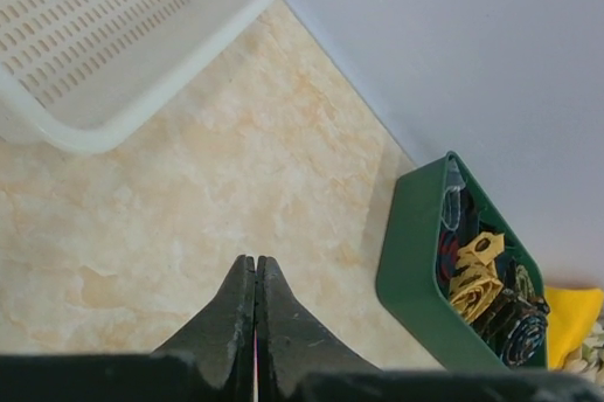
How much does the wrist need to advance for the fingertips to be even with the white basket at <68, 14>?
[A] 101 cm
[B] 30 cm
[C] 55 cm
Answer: [B]
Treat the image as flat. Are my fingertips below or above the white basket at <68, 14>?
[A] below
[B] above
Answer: [A]
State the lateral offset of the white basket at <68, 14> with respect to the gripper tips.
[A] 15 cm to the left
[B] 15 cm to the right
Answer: [A]
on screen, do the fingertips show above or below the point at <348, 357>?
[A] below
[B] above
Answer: [B]
